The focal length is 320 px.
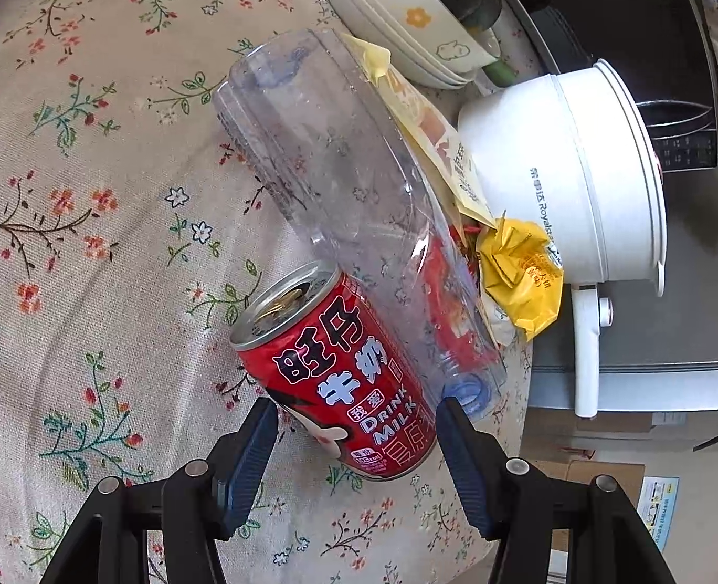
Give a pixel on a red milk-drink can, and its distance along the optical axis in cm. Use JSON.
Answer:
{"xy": [338, 376], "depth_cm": 10.3}

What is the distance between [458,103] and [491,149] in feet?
0.394

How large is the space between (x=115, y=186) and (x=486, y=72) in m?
0.355

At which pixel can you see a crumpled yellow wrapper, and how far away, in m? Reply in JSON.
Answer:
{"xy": [519, 277], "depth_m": 0.241}

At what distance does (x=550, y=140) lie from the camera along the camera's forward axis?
0.695 ft

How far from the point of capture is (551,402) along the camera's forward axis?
18.58 inches

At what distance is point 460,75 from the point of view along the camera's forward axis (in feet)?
0.759

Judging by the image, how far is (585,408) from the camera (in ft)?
1.189

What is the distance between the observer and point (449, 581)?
23.2cm

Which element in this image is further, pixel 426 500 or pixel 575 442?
pixel 575 442

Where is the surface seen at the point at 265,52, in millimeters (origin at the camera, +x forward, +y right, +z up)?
(92, -34, 90)

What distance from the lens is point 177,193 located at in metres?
0.117

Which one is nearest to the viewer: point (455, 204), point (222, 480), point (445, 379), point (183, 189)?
point (222, 480)

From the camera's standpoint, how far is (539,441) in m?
1.085

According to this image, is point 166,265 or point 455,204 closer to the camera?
point 166,265

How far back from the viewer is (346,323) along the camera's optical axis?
0.341 ft

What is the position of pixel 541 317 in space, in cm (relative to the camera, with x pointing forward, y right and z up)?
(24.3, 15.6, -1.9)

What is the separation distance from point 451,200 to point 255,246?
129 millimetres

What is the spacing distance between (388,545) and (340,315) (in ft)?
0.622

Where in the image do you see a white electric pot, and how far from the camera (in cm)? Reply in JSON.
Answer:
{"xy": [567, 177], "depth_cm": 20.9}

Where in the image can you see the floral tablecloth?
[81, 229]

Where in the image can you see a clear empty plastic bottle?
[338,197]
